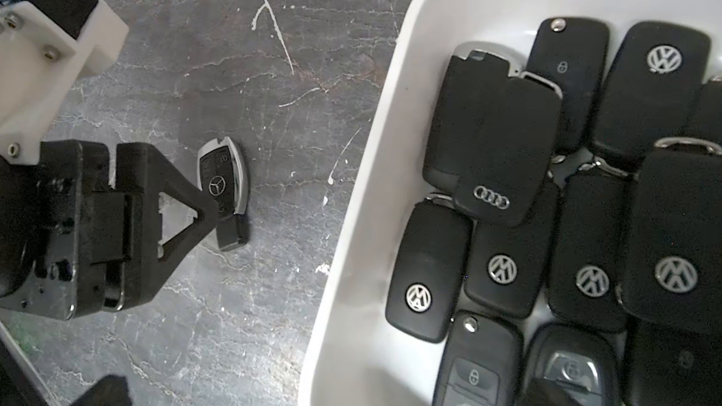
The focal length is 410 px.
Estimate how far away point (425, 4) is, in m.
0.187
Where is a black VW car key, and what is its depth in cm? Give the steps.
Pixel: (435, 239)
Endpoints: (395, 259), (462, 274)
Size in pixels = √((462 - 395)² + (274 - 259)²) = 69 px
True size ≈ 3.4 cm
Distance = focal length · true size / size in pixels = 410 · 3.4 / 69 = 20.2 cm
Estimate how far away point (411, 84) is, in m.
0.197
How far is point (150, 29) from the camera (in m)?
0.366
